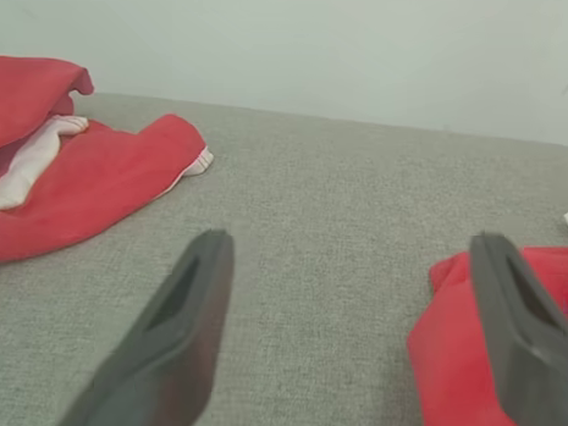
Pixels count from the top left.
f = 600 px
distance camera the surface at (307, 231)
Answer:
Roughly 31.4 cm from the viewpoint.
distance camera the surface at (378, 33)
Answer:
Roughly 61.7 cm from the viewpoint.
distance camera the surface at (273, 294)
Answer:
Roughly 27.1 cm from the viewpoint.
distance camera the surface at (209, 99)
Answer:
Roughly 67.1 cm from the viewpoint.
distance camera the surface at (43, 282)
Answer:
Roughly 27.4 cm from the viewpoint.
